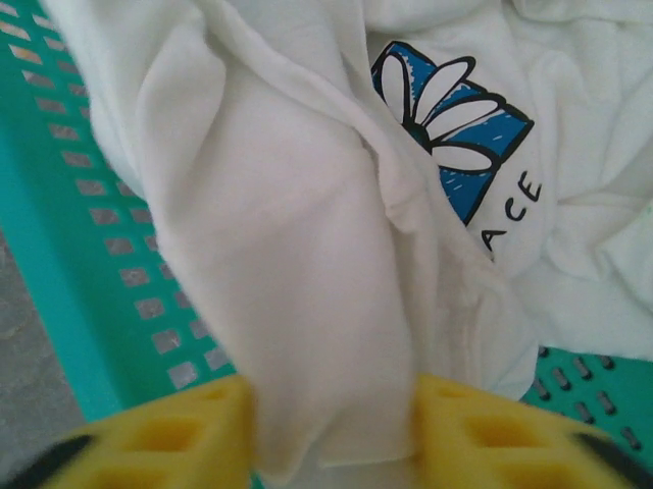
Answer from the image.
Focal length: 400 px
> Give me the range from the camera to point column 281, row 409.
about 9.1 cm
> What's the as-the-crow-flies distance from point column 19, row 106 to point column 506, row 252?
about 17.7 cm
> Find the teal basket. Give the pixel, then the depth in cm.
column 92, row 234, 11.5 cm
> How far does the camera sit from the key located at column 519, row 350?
no key in view
